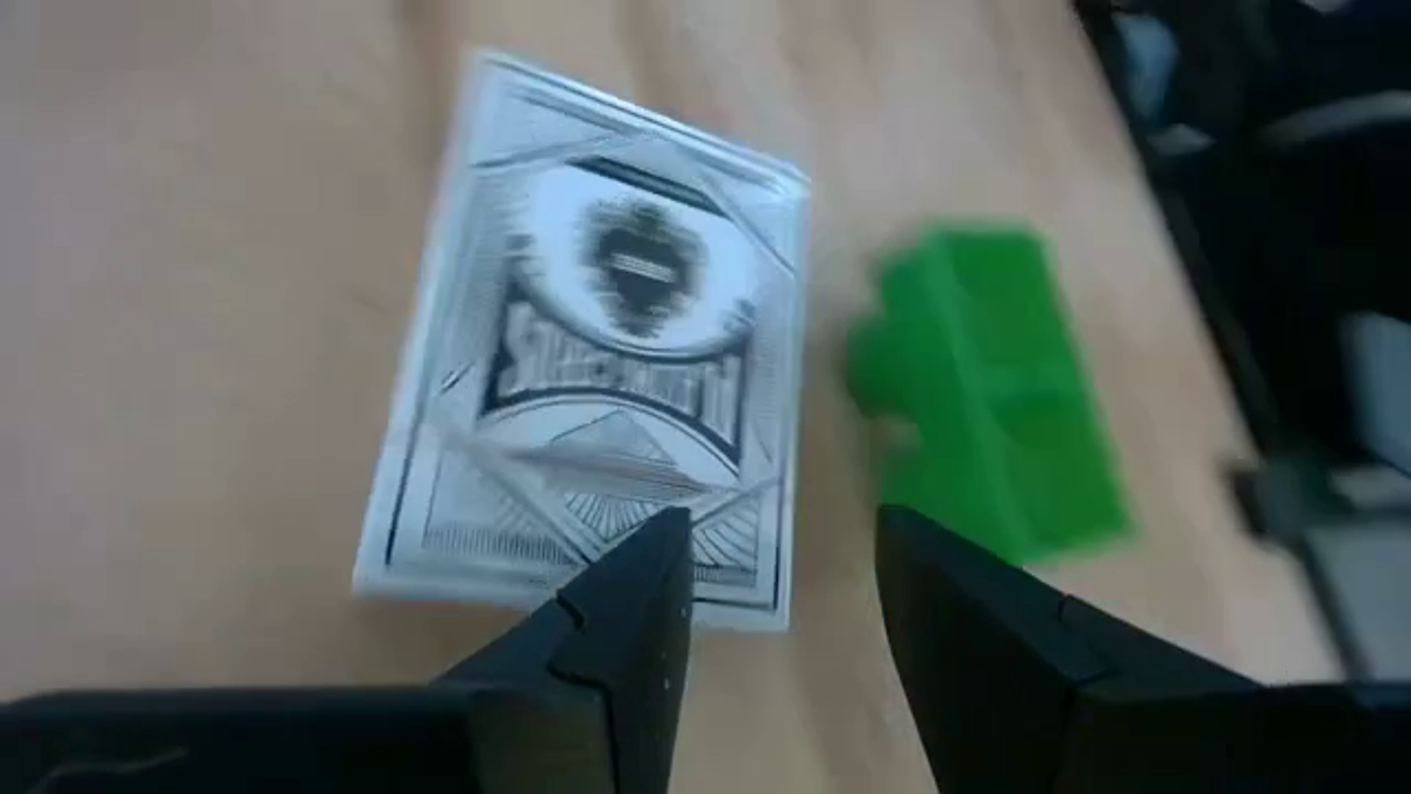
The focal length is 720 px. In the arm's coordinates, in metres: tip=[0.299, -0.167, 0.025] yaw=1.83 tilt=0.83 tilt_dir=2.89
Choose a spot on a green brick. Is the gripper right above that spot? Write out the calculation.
Green brick: pixel (993, 415)
Where the gripper would land: (697, 553)
Error right in the image ≈ 0.039 m
Error up in the image ≈ 0.022 m
Image right, in the arm's axes = (cos(yaw), sin(yaw)) = (cos(1.83), sin(1.83)) = (-0.256, 0.967)
Image up, in the arm's axes = (-sin(yaw), cos(yaw)) = (-0.967, -0.256)
Move = error right * image right + error up * image up = 0.039 * (-0.256, 0.967) + 0.022 * (-0.967, -0.256) = (-0.031, 0.032) m
Goal = tip + move = (0.299, -0.167) + (-0.031, 0.032) = (0.268, -0.135) m
Distance to move = sqrt((-0.031)^2 + 0.032^2) = 0.045 m
Lined up (within 0.02 m)? 0.045 >= 0.02, so no
